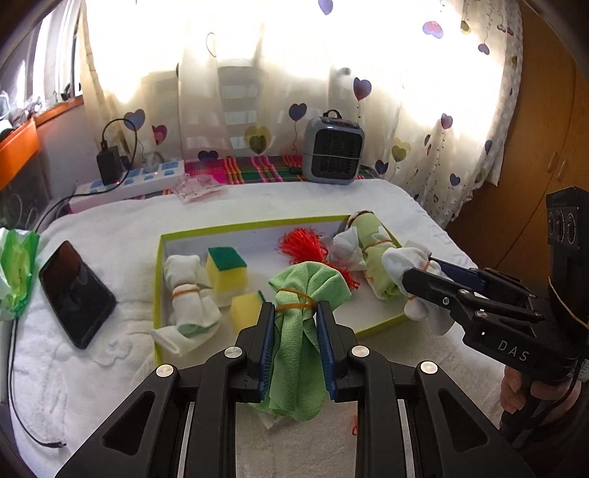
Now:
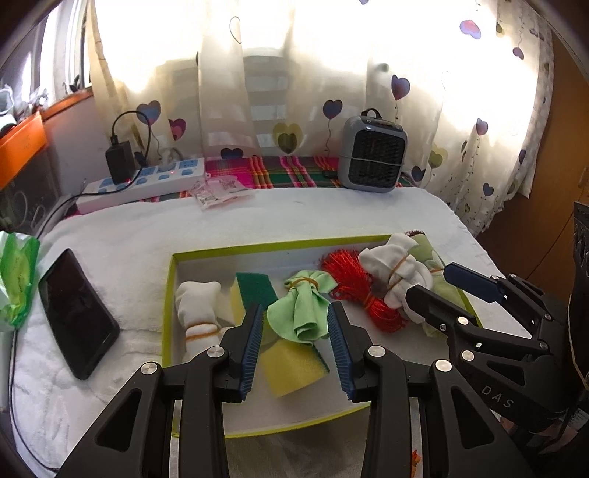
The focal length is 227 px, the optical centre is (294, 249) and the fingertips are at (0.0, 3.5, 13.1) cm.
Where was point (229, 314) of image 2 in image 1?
[206, 279]
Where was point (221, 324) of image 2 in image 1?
[201, 287]
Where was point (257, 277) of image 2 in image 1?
[227, 249]
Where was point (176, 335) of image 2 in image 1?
[164, 301]
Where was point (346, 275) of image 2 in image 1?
[304, 248]
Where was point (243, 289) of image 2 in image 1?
[215, 258]
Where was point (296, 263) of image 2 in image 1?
[262, 240]
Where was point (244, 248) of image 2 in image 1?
[219, 227]
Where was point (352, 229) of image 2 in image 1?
[313, 212]
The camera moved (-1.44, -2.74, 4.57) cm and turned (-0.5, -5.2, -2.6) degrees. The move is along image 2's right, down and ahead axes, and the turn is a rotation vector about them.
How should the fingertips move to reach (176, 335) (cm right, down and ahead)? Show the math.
Same point in image 1: (164, 301)
Lens distortion: too large to triangulate
Depth by eye ~ 14.5 cm
Right of the camera ~ -8.8 cm
Down from the camera ~ 6.4 cm
Offset = (right, down, depth) - fingertips = (-8.8, 6.4, 14.5) - (0.0, 3.5, 13.1) = (-8.8, 2.9, 1.4) cm
Between the fingers? no
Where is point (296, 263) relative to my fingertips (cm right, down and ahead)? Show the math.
Same point in image 1: (262, 240)
Lens distortion: small
Without the rotation = (262, 240) rotated by (0.5, 5.2, 2.6) degrees = (283, 237)
Parallax in y = 237 - 263 = -26 px
Pixels from centre = 237 - 249 = -12 px
Depth = (focal length * move down - pixels from centre * move ahead) / parallax = (227 * (-2.74) - (-12) * 4.57) / (-26) = (-621.98 - (-54.84)) / (-26) = -567.14 / (-26) = 21.8 cm
Right of the camera = (x - centre x) * depth / focal length = (296 - 294) * 21.8 / 227 = 0.2 cm
Down from the camera = (y - centre y) * depth / focal length = (263 - 249) * 21.8 / 227 = 1.3 cm
Offset = (right, down, depth) - fingertips = (0.2, 1.3, 21.8) - (0.0, 3.5, 13.1) = (0.2, -2.2, 8.7) cm
Between the fingers? no
